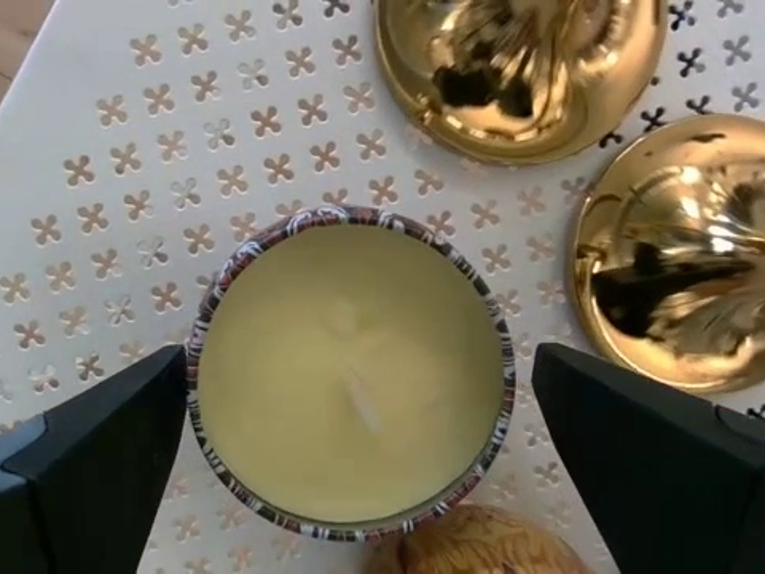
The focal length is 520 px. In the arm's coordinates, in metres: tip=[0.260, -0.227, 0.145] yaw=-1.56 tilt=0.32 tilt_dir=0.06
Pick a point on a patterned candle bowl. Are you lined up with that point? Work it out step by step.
Patterned candle bowl: at (351, 365)
Going straight down, the gripper lands at: (375, 373)
Gap right in the picture ≈ -0.006 m
Gap up in the picture ≈ 0.003 m
Picture right, in the arm's axes = (cos(yaw), sin(yaw)) = (cos(-1.56), sin(-1.56)) = (0.011, -1.000)
Picture up, in the arm's axes = (-sin(yaw), cos(yaw)) = (1.000, 0.011)
Move = gap right · picture right + gap up · picture up = -0.006 · (0.011, -1.000) + 0.003 · (1.000, 0.011) = (0.003, 0.006) m
New position = tip + move = (0.260, -0.227) + (0.003, 0.006) = (0.263, -0.221) m
Distance to move = √(0.003² + 0.006²) = 0.007 m
Lined up (within 0.02 m)? 0.007 < 0.02, so yes
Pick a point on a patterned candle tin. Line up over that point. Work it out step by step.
Patterned candle tin: at (325, 216)
Going straight down, the gripper lands at: (375, 373)
Gap right in the picture ≈ -0.011 m
Gap up in the picture ≈ 0.031 m
Picture right, in the arm's axes = (cos(yaw), sin(yaw)) = (cos(-1.56), sin(-1.56)) = (0.011, -1.000)
Picture up, in the arm's axes = (-sin(yaw), cos(yaw)) = (1.000, 0.011)
Move = gap right · picture right + gap up · picture up = -0.011 · (0.011, -1.000) + 0.031 · (1.000, 0.011) = (0.031, 0.011) m
New position = tip + move = (0.260, -0.227) + (0.031, 0.011) = (0.291, -0.216) m
Distance to move = √(0.031² + 0.011²) = 0.033 m
Lined up already (within 0.02 m)? 0.033 ≥ 0.02, so no
